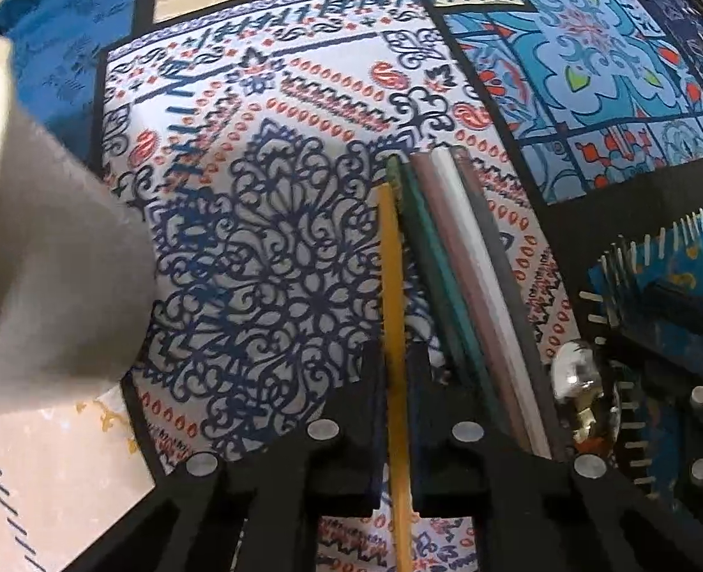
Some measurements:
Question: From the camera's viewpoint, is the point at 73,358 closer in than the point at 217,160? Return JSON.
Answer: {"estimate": true}

